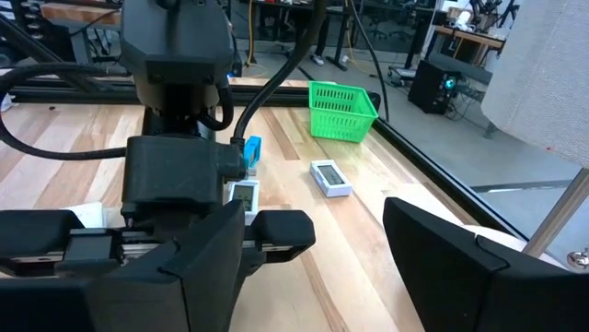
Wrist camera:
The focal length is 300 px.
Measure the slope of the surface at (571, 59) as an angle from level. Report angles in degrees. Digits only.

87

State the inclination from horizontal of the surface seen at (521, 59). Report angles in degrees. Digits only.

88

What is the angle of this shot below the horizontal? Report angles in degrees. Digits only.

32

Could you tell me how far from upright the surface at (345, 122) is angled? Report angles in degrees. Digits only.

2

